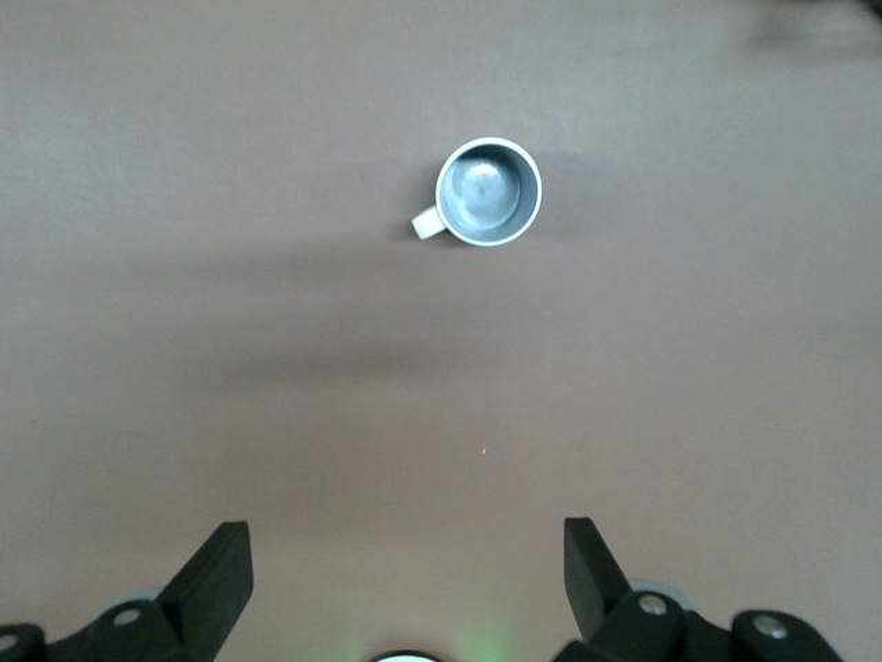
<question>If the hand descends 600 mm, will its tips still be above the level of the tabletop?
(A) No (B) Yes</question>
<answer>(A)</answer>
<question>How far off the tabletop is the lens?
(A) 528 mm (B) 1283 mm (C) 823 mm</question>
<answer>(A)</answer>
